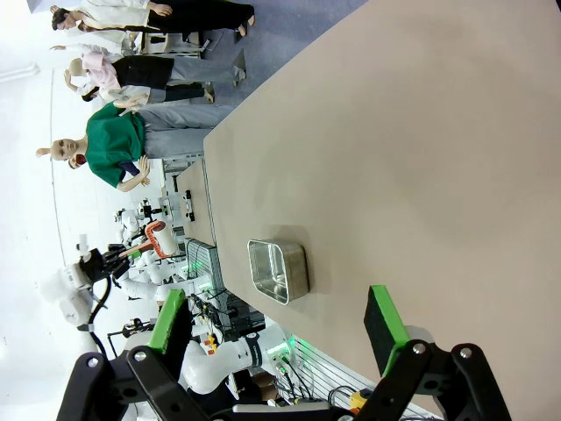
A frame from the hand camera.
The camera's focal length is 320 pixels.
The camera's distance to the point at (99, 209) is greater than its distance to the point at (501, 284) by 358.4 centimetres.
The distance from the point at (524, 147) to the point at (99, 209) is 452.9 centimetres.
The point at (528, 170) sits 23.7 centimetres from the camera.
The z-distance from the camera to the point at (39, 117) is 351.9 centimetres.
Relative to the camera, the point at (503, 188) sits at a depth of 26.5 centimetres.
